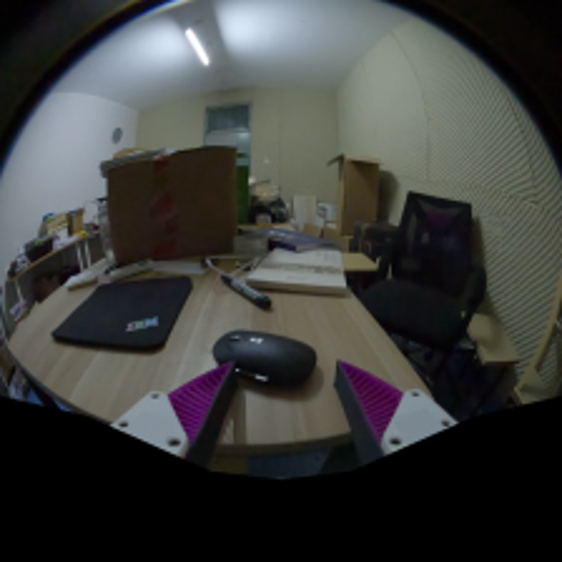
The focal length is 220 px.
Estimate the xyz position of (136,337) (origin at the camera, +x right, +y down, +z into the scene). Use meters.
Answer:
(-0.188, 0.074, 0.233)

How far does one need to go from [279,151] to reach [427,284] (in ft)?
10.795

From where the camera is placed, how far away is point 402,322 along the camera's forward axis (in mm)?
733

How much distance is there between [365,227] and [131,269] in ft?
5.342

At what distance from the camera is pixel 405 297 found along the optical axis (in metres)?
0.904

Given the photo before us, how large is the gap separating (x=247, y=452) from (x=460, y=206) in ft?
4.544

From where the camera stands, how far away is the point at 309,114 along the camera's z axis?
3.015 metres

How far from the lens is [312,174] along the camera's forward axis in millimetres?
3462

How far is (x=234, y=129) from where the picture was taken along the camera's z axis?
121.53 inches

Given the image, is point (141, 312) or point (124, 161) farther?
point (124, 161)

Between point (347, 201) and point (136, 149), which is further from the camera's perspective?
point (136, 149)

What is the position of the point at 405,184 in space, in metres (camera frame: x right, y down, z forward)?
(1.096, -0.850, 1.579)

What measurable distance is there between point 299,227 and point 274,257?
298.5 cm

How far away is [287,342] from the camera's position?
0.202m

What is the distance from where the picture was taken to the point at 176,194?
514 mm

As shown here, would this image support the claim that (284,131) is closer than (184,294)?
No

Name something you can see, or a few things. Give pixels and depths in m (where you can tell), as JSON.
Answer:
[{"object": "black mat", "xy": [124, 312], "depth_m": 0.288}, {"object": "mouse", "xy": [267, 357], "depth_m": 0.186}, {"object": "window", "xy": [229, 126]}, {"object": "desk", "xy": [151, 372], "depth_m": 0.188}, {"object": "ceiling lamp", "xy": [196, 46]}, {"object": "black chair", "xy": [435, 262], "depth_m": 0.977}]

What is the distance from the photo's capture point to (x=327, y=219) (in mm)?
3020
